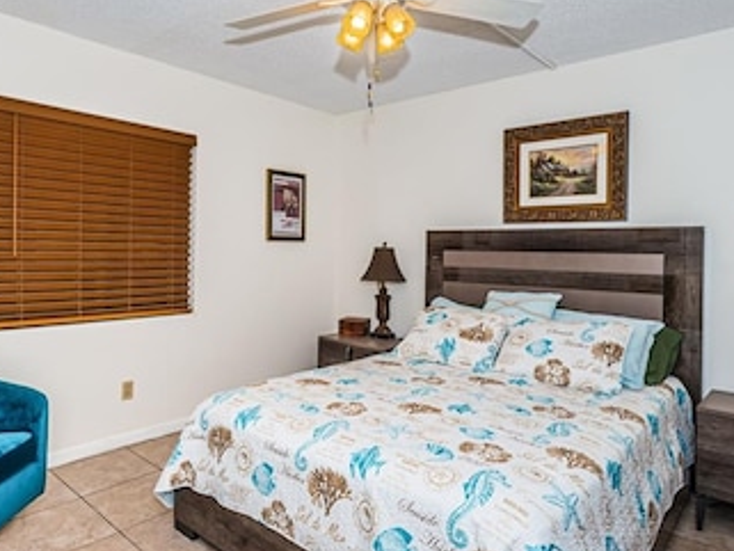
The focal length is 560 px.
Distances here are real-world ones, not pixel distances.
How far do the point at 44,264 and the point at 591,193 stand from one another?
3308 millimetres

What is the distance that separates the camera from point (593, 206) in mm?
3570

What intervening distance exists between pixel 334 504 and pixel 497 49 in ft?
8.78

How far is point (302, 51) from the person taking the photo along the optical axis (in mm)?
3267

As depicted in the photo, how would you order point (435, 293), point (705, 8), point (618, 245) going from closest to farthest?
1. point (705, 8)
2. point (618, 245)
3. point (435, 293)

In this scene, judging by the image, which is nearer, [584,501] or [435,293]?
[584,501]

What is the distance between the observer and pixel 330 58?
3389 millimetres

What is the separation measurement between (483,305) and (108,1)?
2.86m

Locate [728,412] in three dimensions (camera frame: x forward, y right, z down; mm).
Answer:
(2763, 1661, 625)

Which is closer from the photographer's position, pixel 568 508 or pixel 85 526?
pixel 568 508

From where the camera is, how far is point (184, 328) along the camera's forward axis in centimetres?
384

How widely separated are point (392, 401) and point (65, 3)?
2.51 metres

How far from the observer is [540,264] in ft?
12.2

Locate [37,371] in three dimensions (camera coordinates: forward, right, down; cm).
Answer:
(310, -189, 54)

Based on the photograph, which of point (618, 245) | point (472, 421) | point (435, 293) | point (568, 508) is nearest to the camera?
point (568, 508)

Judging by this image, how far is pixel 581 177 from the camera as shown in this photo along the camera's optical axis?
3.60 metres

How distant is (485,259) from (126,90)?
8.58 feet

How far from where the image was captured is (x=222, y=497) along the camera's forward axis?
2319 millimetres

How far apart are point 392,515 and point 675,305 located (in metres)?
2.28

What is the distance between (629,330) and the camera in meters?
3.02

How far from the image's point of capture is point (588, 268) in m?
3.53

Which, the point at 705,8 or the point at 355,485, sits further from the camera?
the point at 705,8

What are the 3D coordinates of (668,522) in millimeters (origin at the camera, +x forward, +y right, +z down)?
(2798, 1397, 1145)
